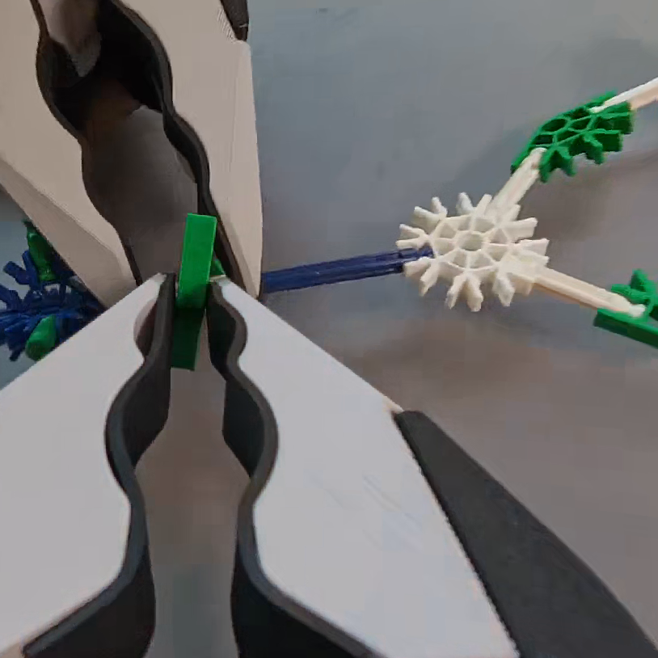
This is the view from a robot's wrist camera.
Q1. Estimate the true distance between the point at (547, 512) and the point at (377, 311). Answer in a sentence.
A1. The point at (547, 512) and the point at (377, 311) sit about 72 millimeters from each other.

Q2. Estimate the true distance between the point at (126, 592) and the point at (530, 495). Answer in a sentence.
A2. The point at (126, 592) and the point at (530, 495) sit about 129 millimeters from each other.

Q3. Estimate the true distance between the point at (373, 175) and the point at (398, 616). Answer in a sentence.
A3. The point at (373, 175) and the point at (398, 616) sit about 183 millimeters from each other.

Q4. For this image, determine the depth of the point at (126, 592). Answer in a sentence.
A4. Measured from the camera, the point at (126, 592) is 66 millimeters away.

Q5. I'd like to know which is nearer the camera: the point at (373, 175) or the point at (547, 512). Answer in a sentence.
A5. Between the point at (373, 175) and the point at (547, 512), the one closer to the camera is the point at (547, 512).

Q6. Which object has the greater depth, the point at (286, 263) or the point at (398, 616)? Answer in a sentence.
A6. Of the point at (286, 263) and the point at (398, 616), the one with the larger depth is the point at (286, 263).

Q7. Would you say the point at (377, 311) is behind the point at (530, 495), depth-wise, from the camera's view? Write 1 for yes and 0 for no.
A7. 1

